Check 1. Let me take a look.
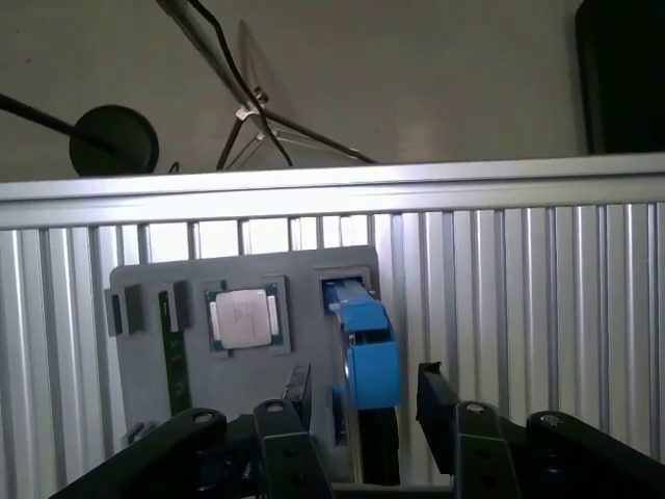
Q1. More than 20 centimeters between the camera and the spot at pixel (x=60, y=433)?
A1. yes

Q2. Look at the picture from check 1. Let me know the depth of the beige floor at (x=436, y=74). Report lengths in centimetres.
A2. 112.6 centimeters, roughly.

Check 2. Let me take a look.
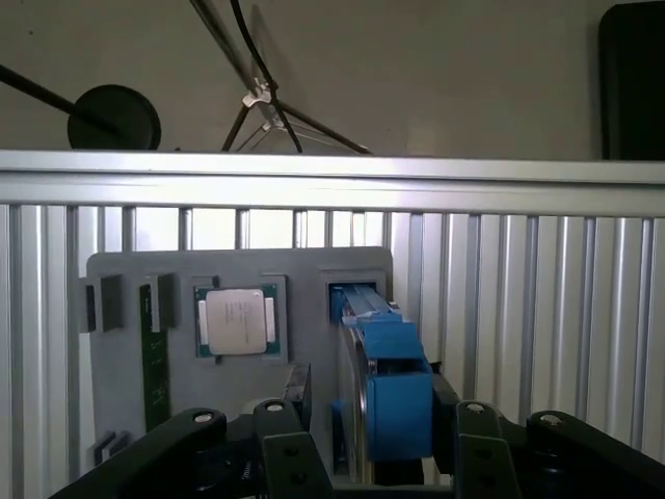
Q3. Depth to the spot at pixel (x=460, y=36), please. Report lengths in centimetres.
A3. About 108.9 centimeters.

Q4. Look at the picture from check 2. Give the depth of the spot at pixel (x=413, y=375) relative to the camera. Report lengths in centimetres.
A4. Approximately 12.4 centimeters.

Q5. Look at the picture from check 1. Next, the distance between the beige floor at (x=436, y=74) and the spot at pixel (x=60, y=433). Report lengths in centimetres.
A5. Best guess: 114.3 centimeters.

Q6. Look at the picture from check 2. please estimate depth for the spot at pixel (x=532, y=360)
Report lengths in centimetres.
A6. Maybe 28.3 centimeters.

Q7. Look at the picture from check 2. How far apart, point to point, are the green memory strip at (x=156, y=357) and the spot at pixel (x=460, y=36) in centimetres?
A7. approx 114.6 centimeters

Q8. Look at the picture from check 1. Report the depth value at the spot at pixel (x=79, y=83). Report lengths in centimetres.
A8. 113.8 centimeters or so.

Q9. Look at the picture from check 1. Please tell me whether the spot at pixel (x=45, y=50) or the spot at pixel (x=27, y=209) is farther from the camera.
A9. the spot at pixel (x=45, y=50)

